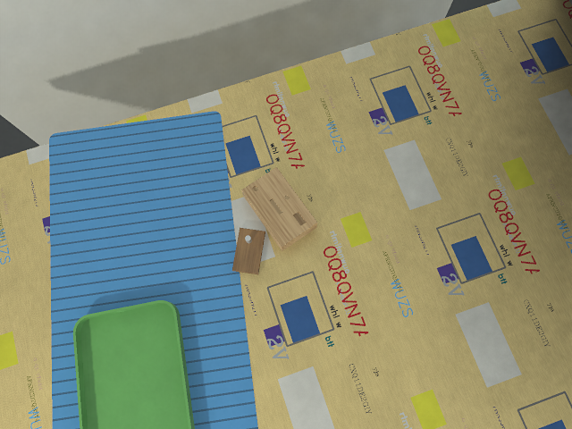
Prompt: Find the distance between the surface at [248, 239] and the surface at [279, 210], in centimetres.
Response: 6.1

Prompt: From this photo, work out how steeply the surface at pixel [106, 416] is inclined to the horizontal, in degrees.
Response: 0

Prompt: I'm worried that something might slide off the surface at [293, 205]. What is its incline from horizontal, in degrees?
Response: 0

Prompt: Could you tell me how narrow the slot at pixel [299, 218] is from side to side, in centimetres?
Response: 1.0

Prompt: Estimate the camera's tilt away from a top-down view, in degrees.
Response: 15

